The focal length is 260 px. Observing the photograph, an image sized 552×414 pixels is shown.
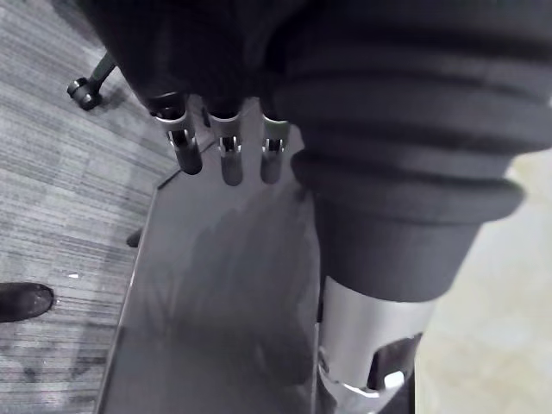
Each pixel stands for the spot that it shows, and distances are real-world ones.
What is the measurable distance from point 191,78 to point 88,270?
62.3 centimetres

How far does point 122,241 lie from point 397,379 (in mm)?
645

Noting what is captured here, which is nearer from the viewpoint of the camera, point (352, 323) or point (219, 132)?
point (352, 323)

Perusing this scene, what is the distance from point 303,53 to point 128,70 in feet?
0.169

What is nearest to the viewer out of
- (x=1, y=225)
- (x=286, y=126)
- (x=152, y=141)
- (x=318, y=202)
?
(x=318, y=202)

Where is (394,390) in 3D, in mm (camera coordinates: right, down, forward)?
(32, 50, 74)

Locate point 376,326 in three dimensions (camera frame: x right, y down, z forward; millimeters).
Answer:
(24, 29, 67)

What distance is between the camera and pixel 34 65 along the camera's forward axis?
53.2cm

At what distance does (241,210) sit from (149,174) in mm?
520

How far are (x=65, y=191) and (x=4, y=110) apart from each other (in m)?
0.182

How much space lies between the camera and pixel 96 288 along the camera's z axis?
54.2 centimetres

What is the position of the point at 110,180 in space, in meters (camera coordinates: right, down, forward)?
(-0.386, -0.076, 0.586)

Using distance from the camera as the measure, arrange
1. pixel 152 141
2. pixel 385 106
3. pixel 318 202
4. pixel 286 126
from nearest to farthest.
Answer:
pixel 385 106 → pixel 318 202 → pixel 286 126 → pixel 152 141

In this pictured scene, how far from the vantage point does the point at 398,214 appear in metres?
0.053

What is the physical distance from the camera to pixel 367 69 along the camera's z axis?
4.3 cm

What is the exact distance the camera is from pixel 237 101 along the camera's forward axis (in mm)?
91

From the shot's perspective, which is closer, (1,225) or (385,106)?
(385,106)

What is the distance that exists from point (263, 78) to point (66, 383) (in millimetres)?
689

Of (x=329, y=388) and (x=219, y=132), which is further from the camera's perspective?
(x=219, y=132)

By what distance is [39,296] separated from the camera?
0.472 metres

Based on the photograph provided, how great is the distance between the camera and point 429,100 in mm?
43

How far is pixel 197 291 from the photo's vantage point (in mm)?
236

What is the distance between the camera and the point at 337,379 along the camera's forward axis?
82mm
